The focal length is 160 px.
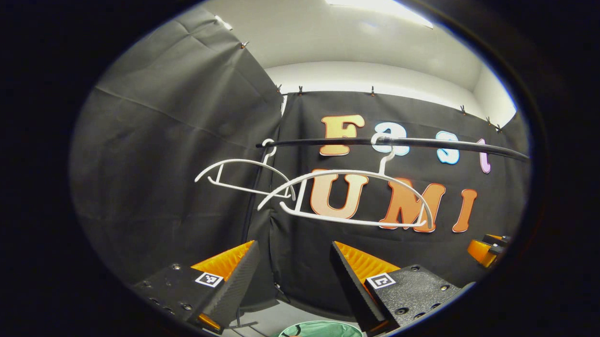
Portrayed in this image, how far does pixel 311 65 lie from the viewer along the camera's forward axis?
1.682 meters

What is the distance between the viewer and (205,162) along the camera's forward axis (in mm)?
497

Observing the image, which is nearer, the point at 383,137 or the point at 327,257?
the point at 383,137

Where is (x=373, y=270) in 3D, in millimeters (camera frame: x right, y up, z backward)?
(55, -85, -79)

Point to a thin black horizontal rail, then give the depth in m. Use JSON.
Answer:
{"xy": [423, 142], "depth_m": 0.209}

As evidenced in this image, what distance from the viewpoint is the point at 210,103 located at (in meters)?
0.469

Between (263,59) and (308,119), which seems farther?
(263,59)

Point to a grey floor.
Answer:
(264, 323)

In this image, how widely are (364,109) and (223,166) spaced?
34.22 inches

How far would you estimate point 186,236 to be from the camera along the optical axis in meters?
0.391

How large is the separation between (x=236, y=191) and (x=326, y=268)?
70.2cm

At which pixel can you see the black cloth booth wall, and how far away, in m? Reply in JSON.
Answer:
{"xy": [173, 155], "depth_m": 0.361}

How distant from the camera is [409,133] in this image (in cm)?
69.3

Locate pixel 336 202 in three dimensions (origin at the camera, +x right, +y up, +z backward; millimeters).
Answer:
(182, -189, -733)

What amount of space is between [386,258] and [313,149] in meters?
0.801

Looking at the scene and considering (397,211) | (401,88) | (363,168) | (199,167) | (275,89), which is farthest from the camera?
(401,88)

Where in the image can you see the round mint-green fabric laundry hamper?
(327, 330)

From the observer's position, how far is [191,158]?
1.419ft

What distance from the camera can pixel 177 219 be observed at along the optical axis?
367mm

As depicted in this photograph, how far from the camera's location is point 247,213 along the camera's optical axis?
74.9 cm

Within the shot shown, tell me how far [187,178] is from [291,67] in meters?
2.199
